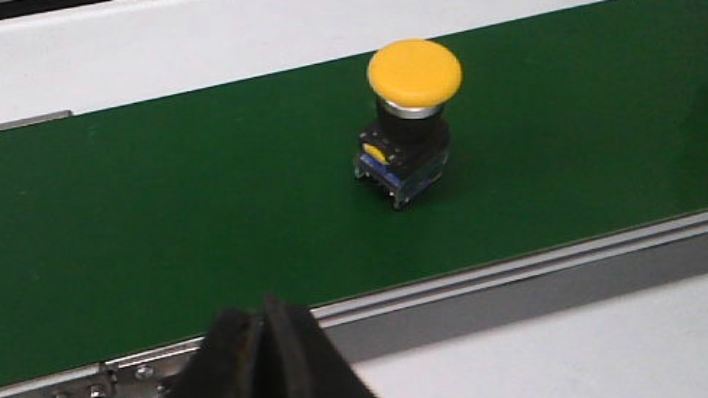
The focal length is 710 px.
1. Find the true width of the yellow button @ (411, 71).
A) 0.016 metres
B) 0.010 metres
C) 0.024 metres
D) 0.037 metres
D
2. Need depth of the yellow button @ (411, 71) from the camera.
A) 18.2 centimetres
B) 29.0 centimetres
B
